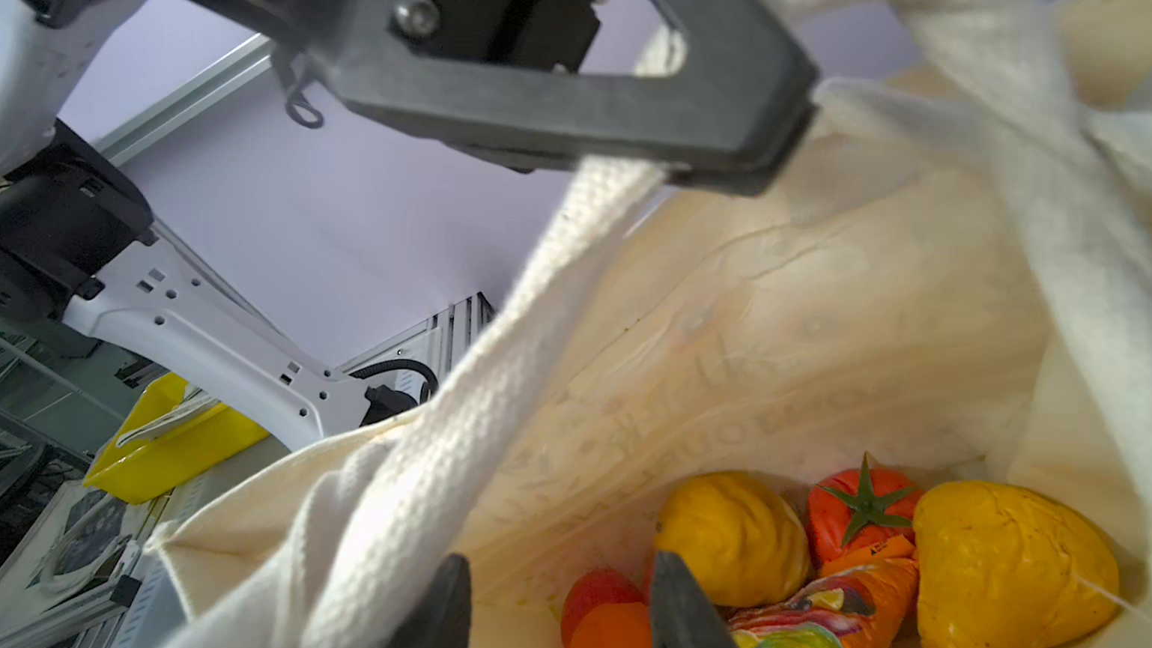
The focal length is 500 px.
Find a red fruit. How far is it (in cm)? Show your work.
Pixel: (603, 587)
Edges: (561, 621), (629, 579)
Size in the image = sqrt((629 - 561)^2 + (621 - 579)^2) = 80 px
True size: about 5.1 cm
Depth = focal length * true size / size in the image = 500 * 5.1 / 80 = 31.9 cm
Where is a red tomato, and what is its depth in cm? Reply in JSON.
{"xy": [862, 503], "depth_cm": 27.1}
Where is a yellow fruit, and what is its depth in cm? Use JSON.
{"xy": [1012, 550], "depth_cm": 21.4}
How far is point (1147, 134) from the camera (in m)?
0.083
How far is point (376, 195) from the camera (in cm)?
65.1
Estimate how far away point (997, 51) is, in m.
0.076
